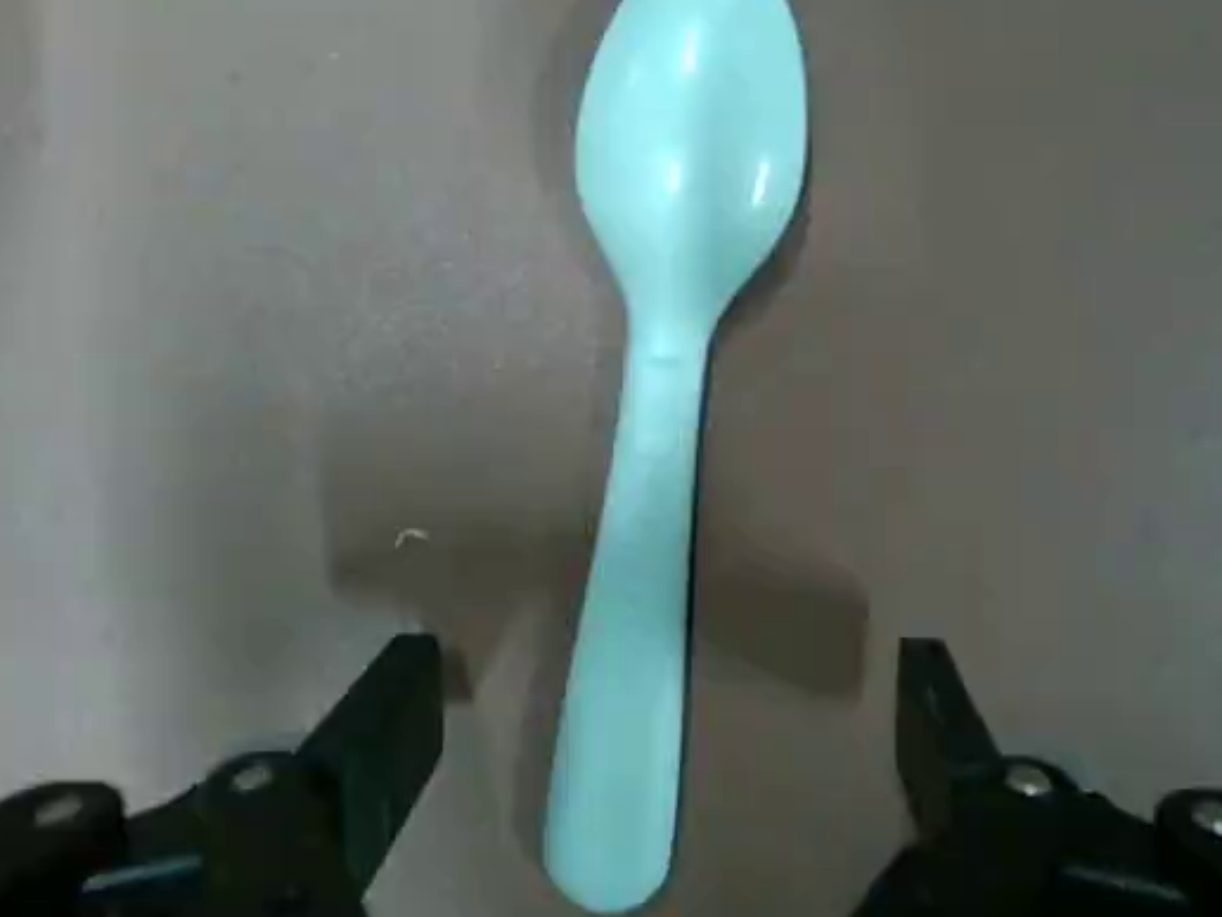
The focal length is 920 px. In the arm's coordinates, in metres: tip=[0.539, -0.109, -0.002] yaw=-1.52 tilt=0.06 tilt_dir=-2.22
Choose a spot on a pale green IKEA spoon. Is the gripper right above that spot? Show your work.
Pale green IKEA spoon: pixel (695, 105)
Spot straight below the gripper: (673, 664)
Offset right in the image ~ 0.005 m
Offset up in the image ~ 0.091 m
Image right, in the arm's axes = (cos(yaw), sin(yaw)) = (cos(-1.52), sin(-1.52)) = (0.051, -0.999)
Image up, in the arm's axes = (-sin(yaw), cos(yaw)) = (0.999, 0.051)
Move = offset right * image right + offset up * image up = 0.005 * (0.051, -0.999) + 0.091 * (0.999, 0.051) = (0.091, 0.000) m
Goal = tip + move = (0.539, -0.109) + (0.091, 0.000) = (0.630, -0.109) m
Length of the move = sqrt(0.091**2 + 0.000**2) = 0.091 m
Lined up (within 0.02 m)? 0.091 >= 0.02, so no
